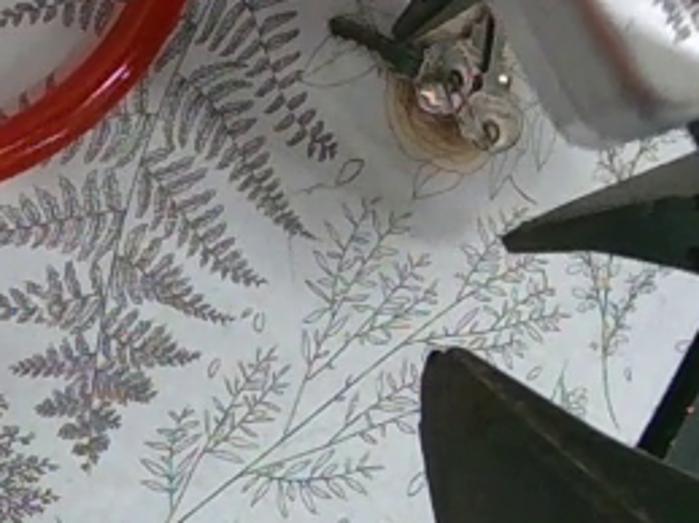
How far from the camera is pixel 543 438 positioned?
0.372 ft

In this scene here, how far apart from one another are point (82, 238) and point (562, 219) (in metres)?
0.11

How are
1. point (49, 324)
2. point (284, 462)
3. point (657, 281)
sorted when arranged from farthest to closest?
1. point (657, 281)
2. point (284, 462)
3. point (49, 324)

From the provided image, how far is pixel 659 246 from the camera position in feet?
0.84

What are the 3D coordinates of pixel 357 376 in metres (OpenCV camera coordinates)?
(0.001, 0.031, 0.319)

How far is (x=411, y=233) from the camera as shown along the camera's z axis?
32.2 centimetres

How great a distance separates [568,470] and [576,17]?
5.9 cm

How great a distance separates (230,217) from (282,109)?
3.1 centimetres

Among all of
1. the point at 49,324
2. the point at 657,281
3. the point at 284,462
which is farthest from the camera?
the point at 657,281

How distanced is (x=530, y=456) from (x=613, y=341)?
0.833 ft

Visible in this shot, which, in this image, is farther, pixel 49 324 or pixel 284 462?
pixel 284 462

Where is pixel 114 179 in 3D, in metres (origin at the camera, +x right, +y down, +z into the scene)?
(-0.058, -0.020, 0.280)

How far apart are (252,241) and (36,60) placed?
7.2 centimetres

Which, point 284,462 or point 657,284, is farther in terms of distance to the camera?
point 657,284

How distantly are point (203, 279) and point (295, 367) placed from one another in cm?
3.6

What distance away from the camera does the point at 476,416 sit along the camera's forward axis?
0.13 metres

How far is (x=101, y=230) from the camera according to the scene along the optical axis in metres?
0.28

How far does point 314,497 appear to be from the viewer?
31.7 cm

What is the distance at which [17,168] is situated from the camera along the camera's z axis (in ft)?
0.85

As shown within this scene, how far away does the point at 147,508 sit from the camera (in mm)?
294

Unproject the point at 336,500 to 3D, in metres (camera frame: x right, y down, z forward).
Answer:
(-0.005, 0.064, 0.321)

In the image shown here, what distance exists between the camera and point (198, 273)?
293 millimetres
